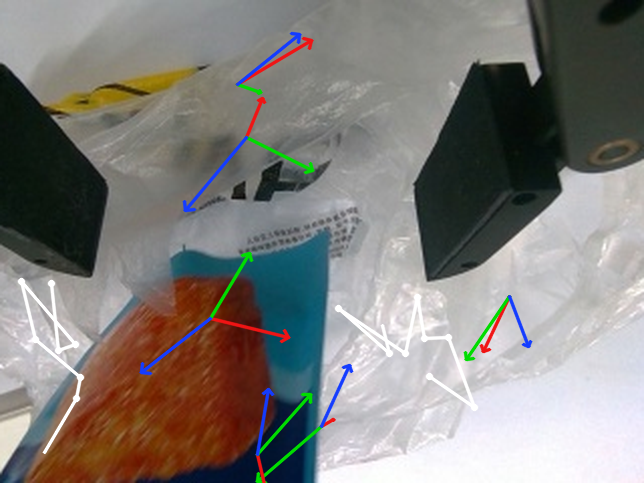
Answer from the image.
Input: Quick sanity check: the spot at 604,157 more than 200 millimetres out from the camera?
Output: no
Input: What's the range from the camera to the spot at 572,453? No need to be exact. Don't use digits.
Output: three hundred forty millimetres
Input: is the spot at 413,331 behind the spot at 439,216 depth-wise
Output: yes
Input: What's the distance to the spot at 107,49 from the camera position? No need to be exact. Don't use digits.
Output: one hundred eighty-five millimetres
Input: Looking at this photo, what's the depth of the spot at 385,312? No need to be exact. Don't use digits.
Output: two hundred fifty-one millimetres
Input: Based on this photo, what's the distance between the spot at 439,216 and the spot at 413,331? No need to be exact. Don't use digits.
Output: one hundred seventy-one millimetres
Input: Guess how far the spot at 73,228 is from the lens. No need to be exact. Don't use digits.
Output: ninety-one millimetres
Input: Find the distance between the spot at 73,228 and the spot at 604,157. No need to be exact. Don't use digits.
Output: one hundred one millimetres
